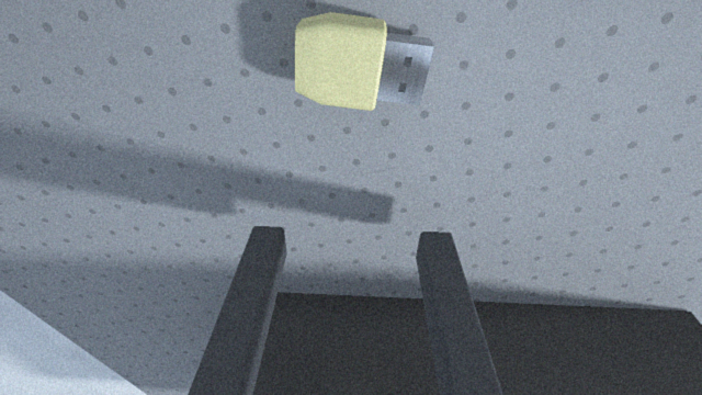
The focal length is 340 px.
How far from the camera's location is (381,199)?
11.0 cm

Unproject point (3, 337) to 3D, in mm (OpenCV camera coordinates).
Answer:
(-191, 77, 189)

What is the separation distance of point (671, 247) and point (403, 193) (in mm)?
93

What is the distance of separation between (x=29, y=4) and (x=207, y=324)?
134mm

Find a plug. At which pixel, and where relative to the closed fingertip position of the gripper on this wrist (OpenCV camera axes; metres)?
(359, 61), offset (0.002, -0.042, -0.032)

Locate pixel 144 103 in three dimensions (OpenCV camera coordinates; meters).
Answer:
(-0.057, -0.026, 0.094)

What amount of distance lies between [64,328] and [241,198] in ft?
0.463

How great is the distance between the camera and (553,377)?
11.5 cm

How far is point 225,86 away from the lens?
89 millimetres

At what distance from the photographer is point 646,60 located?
0.261ft

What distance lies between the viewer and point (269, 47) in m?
0.083

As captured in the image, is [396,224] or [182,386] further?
[182,386]

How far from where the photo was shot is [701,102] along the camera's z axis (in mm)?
85

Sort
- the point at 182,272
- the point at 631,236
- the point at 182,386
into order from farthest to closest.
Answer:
the point at 182,386 > the point at 182,272 > the point at 631,236

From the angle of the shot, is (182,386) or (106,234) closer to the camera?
(106,234)

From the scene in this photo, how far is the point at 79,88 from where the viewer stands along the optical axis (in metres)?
0.092

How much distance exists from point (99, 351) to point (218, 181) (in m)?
0.152

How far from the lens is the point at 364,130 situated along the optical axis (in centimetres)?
9.5
